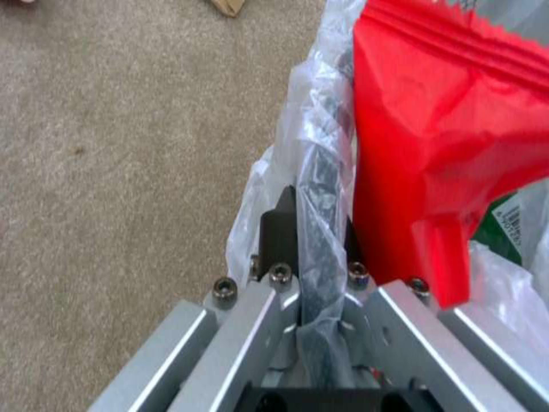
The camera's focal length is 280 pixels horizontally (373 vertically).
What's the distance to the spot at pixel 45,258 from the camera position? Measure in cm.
30.1 centimetres from the camera.

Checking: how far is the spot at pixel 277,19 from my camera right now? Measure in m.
Estimated at 0.471 metres.

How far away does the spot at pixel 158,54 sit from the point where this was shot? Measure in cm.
Its depth is about 40.8 centimetres.

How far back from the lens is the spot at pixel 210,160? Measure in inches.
Roughly 14.7 inches.

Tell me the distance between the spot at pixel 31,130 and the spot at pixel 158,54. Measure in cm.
That's roughly 17.6 centimetres.

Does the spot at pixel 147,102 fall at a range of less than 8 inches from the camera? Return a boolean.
False

